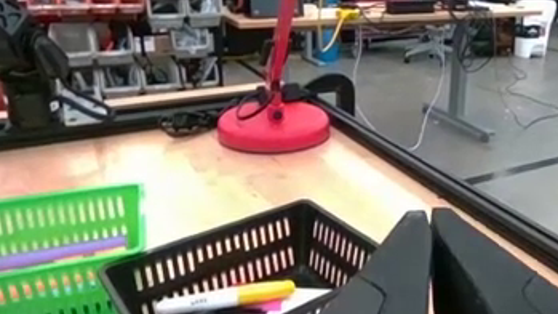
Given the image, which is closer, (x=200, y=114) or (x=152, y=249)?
(x=152, y=249)

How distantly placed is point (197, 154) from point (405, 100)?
3130mm

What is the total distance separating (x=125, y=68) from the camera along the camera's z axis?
2389mm

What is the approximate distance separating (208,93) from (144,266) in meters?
0.523

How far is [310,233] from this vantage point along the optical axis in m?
0.395

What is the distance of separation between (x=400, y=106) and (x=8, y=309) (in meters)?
3.275

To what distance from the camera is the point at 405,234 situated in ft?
0.289

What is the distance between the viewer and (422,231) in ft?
0.290

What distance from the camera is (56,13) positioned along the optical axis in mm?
2137

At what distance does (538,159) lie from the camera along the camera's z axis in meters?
2.525

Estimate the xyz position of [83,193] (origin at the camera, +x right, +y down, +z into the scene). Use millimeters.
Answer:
(-148, 27, 438)

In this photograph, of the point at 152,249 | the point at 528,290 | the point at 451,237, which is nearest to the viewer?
the point at 528,290

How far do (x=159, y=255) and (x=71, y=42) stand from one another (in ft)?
6.900

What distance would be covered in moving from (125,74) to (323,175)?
1991 mm

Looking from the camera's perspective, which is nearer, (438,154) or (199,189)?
(199,189)

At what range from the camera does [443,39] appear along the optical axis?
177.27 inches

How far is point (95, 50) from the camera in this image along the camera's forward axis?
2.259 metres

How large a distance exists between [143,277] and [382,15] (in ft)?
8.361

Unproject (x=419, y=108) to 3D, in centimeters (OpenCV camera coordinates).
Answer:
(95.8, -33.1, 342.8)

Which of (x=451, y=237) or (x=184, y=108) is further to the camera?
(x=184, y=108)

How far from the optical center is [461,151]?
2.681 metres

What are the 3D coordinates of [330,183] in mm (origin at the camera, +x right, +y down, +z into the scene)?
(57, 28, 559)

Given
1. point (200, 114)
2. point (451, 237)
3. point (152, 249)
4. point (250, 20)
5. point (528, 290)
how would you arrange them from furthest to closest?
point (250, 20) > point (200, 114) > point (152, 249) > point (451, 237) > point (528, 290)
